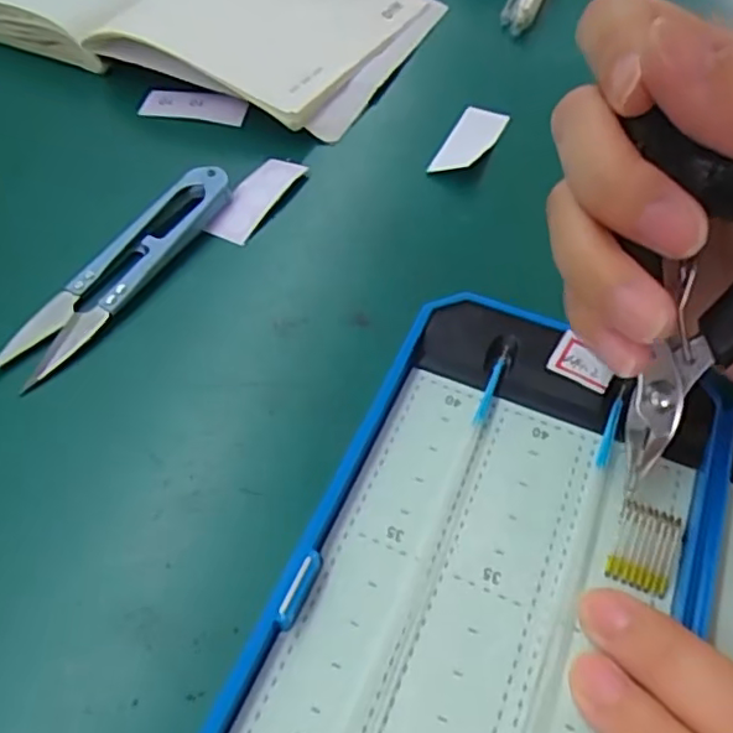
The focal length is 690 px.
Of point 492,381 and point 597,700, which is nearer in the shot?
point 597,700

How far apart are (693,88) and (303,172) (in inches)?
6.46

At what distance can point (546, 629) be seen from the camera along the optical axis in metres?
0.166

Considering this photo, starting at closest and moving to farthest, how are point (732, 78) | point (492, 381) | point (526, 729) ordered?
1. point (732, 78)
2. point (526, 729)
3. point (492, 381)

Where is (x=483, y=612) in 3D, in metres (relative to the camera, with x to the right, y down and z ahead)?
(0.028, 0.058, 0.168)

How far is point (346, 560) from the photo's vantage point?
17.6 centimetres

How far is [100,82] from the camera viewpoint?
314 mm

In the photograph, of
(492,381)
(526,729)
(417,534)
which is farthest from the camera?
(492,381)

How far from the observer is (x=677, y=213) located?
0.143 metres

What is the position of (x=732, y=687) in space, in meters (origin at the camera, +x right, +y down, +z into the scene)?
(0.070, 0.061, 0.138)

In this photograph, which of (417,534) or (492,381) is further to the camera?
(492,381)

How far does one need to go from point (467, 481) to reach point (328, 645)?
55 millimetres

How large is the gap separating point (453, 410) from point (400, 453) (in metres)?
0.021

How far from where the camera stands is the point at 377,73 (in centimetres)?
30.3

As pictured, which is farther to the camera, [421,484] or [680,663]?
[421,484]

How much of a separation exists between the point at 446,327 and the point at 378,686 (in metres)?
0.101

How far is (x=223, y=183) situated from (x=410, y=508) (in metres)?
0.141

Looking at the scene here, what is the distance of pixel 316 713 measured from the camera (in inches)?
6.12

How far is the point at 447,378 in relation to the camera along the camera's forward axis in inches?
8.08

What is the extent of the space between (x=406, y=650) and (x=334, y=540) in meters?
0.031

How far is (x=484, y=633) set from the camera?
0.543 ft

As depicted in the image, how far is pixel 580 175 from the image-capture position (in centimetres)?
15.1

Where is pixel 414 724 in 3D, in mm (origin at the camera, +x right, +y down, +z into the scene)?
(10, 78, 155)
